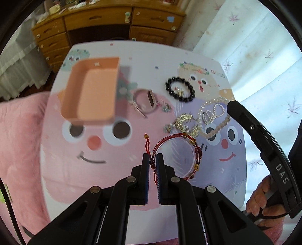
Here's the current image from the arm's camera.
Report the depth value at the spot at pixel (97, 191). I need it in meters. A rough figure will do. 0.07
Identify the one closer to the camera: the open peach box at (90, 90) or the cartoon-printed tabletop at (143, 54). open peach box
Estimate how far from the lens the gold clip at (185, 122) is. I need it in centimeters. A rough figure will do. 30
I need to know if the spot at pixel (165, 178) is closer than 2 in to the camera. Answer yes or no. no
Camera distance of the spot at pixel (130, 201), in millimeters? 67
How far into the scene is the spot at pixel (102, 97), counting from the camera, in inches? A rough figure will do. 11
